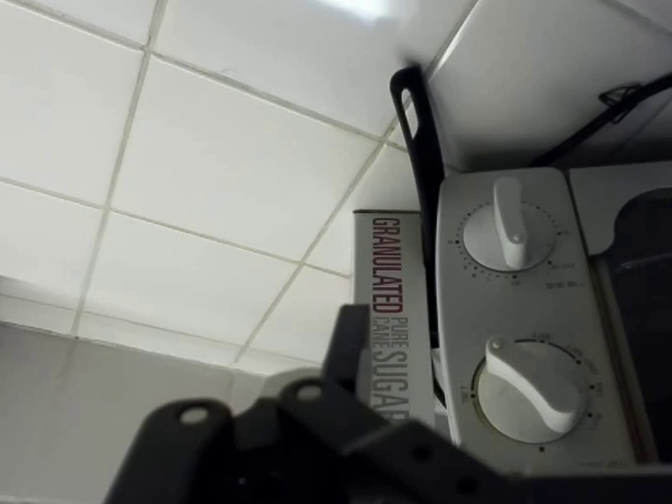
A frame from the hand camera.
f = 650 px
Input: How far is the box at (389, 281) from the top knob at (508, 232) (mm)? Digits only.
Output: 88
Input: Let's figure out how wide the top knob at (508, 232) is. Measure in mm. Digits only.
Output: 38
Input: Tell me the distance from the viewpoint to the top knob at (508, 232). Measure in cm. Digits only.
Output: 26.6
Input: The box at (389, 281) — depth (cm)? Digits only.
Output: 33.2
